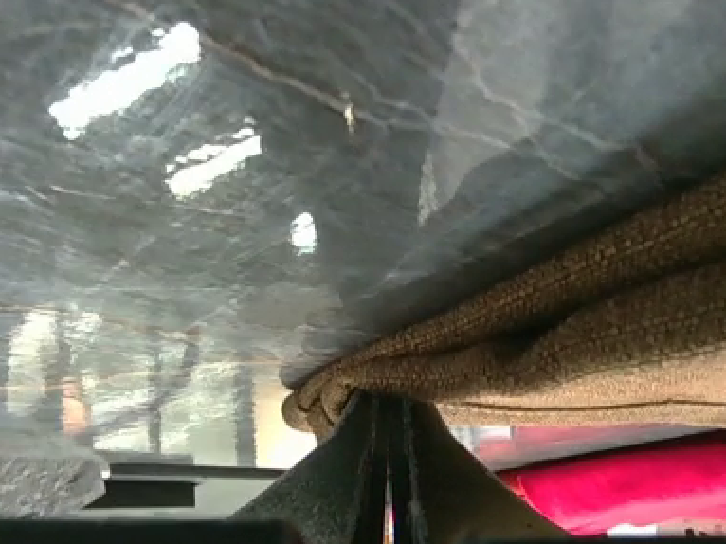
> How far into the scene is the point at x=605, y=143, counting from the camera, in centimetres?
7.2 cm
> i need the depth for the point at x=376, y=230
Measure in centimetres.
8.6 cm
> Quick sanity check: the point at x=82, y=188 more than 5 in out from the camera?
no
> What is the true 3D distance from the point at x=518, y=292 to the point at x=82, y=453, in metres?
0.153 m
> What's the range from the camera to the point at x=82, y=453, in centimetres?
20.8 cm
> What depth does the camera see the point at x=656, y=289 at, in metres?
0.089 m
